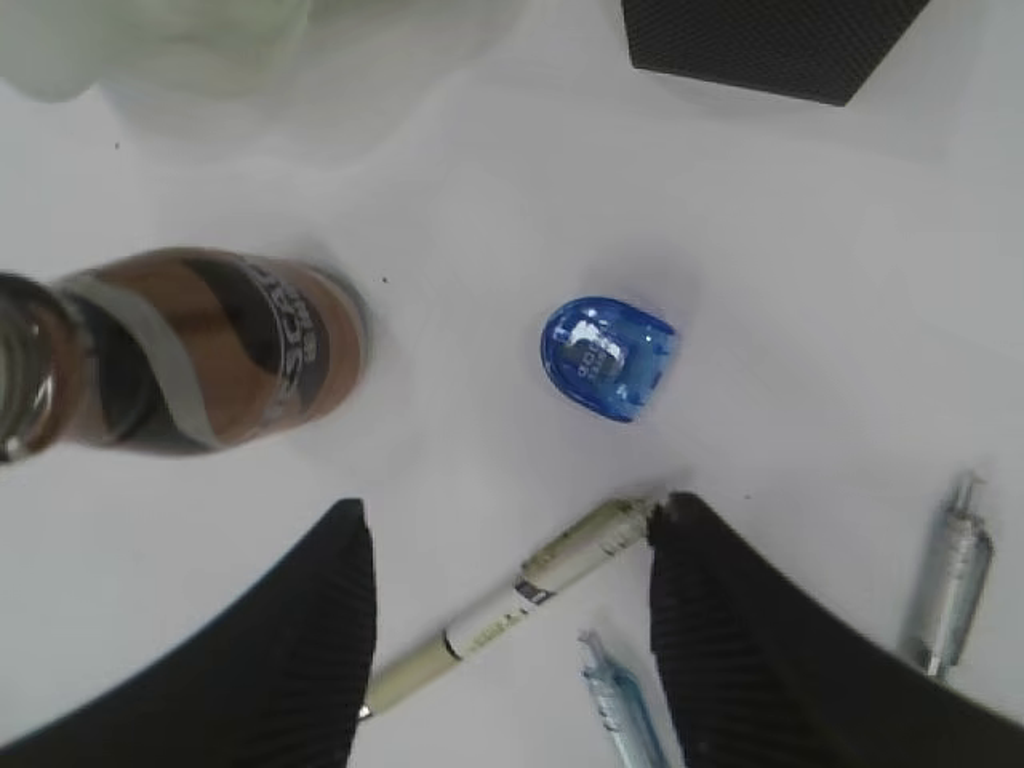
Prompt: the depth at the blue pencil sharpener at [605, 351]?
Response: Approx. 0.250 m

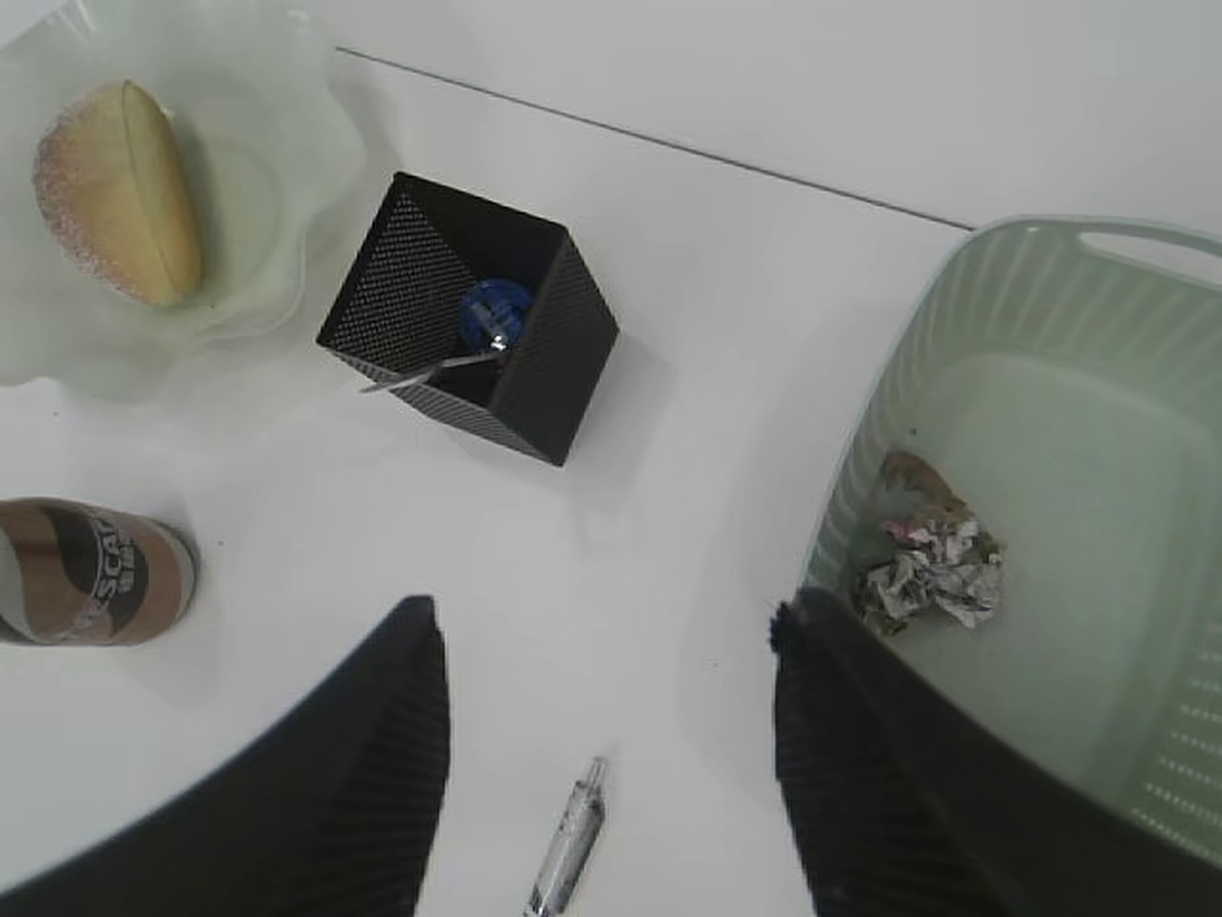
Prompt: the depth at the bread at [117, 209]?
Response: Approx. 0.437 m

